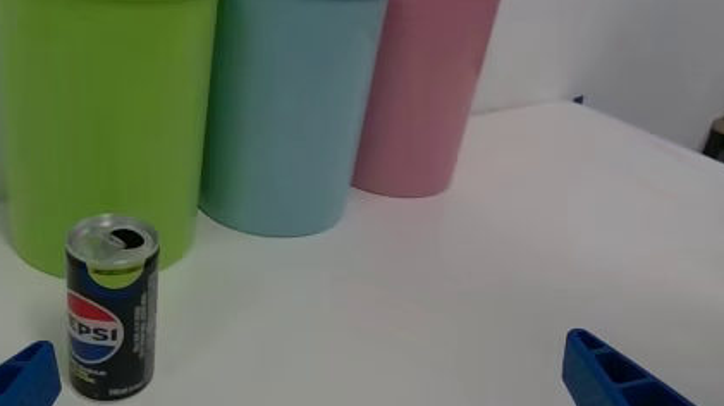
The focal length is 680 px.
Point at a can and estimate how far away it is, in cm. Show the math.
Location: (112, 308)
Edge pixels: (112, 217), (112, 401)
Apparent size = 401 - 217 = 184 px
True size ≈ 11.1 cm
Depth = focal length × true size / apparent size = 680 × 11.1 / 184 = 41.0 cm
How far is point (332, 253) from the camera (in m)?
0.596
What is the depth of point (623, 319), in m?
0.552
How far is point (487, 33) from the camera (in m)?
0.653
